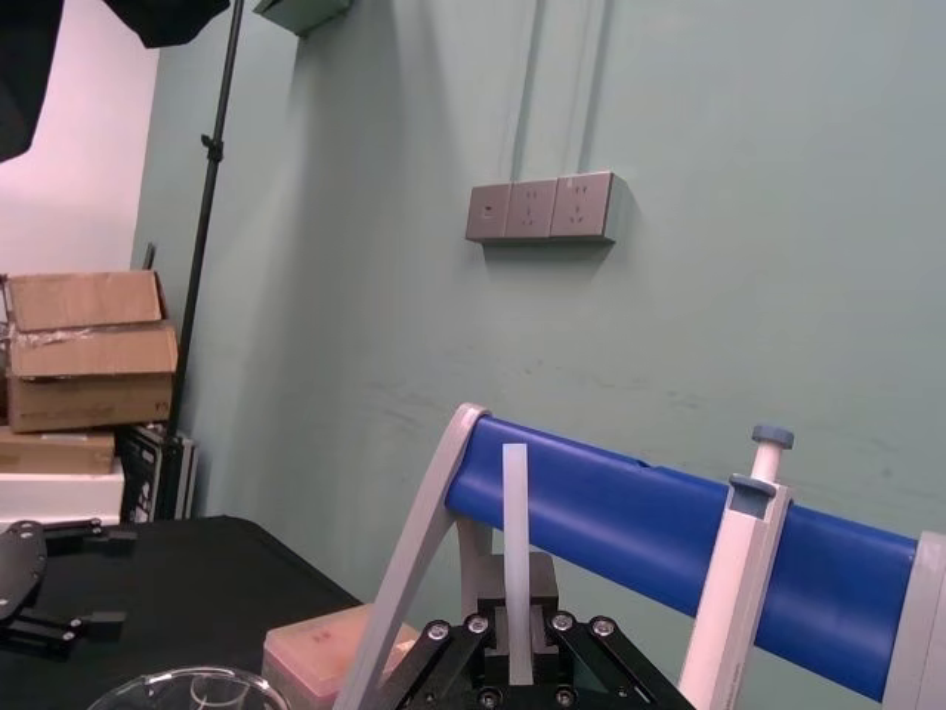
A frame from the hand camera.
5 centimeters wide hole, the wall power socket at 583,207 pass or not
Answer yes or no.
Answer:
no
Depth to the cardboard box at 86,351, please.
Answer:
161 centimeters or so.
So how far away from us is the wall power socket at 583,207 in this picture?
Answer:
I'd estimate 79 centimeters.
